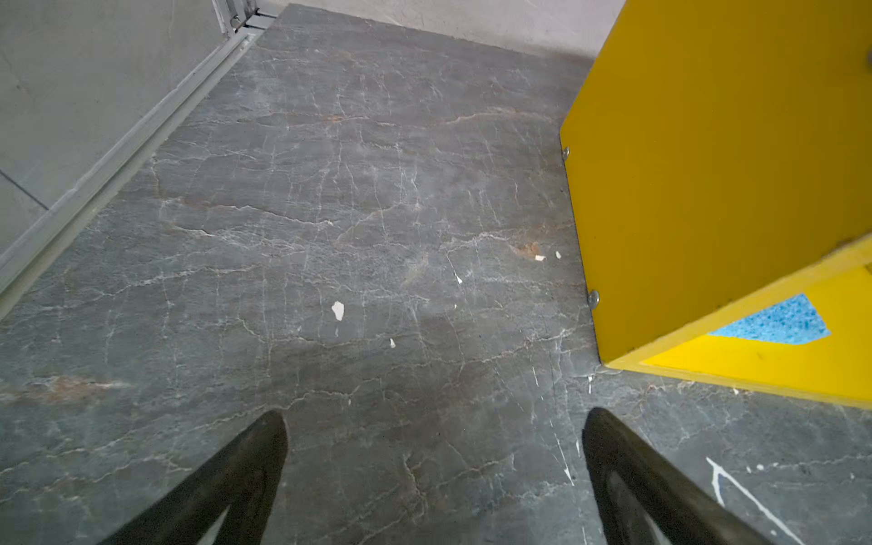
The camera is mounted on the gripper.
The blue sponge is located 205 millimeters from the end effector's fingertips.
